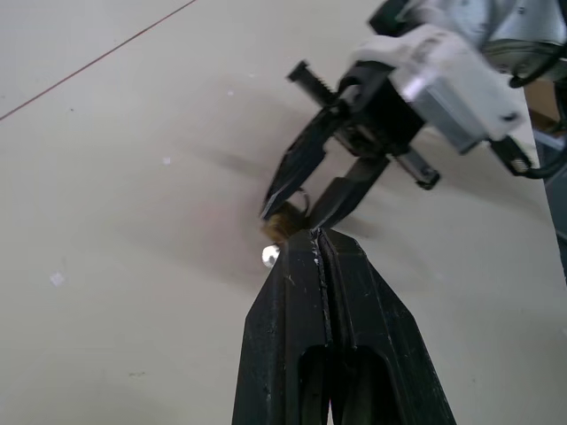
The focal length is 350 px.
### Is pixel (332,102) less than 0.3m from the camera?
Yes

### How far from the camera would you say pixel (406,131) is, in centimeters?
It's about 17.8cm away.

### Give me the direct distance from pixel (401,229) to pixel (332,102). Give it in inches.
It comes to 3.6in.

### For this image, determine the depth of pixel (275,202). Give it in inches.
The camera is 7.3in from pixel (275,202).

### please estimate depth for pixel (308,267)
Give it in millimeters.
About 73mm.

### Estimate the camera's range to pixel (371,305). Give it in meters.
Roughly 0.066m from the viewpoint.

